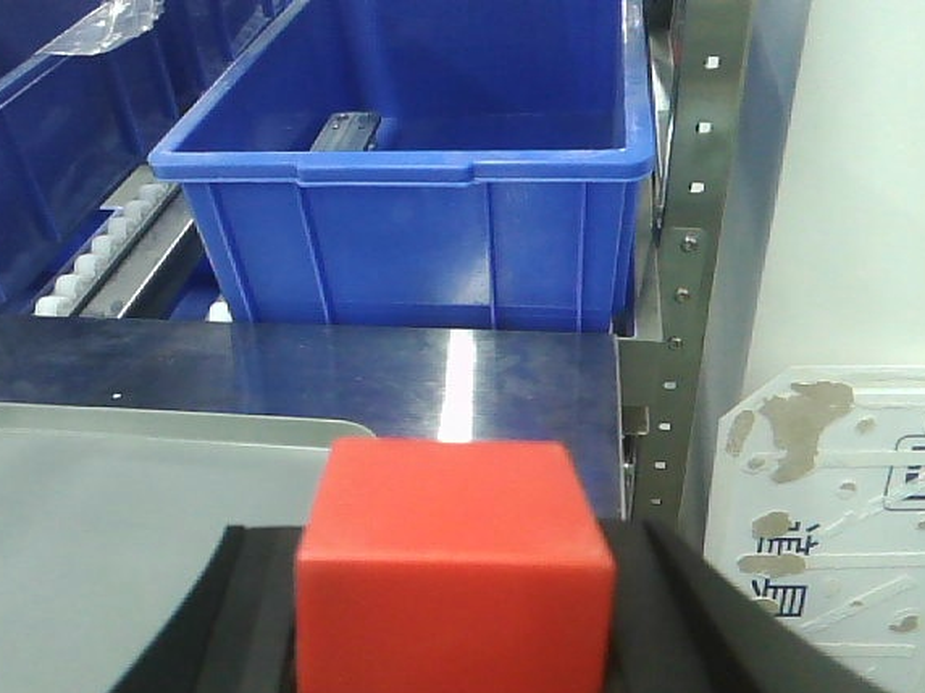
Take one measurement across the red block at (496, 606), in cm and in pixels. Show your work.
Actual size ~ 3.2 cm
Opposite edges: (297, 606), (611, 606)
Size in pixels = 611 - 297 = 314 px
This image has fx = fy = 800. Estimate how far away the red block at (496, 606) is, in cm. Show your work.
Depth = focal length * actual size / size in pixels = 800 * 3.2 / 314 = 8.2 cm
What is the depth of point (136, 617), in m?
0.39
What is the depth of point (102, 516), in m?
0.45
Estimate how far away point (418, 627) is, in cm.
8.2
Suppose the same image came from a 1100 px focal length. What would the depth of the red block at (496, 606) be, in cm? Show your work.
Depth = focal length * actual size / size in pixels = 1100 * 3.2 / 314 = 11.2 cm
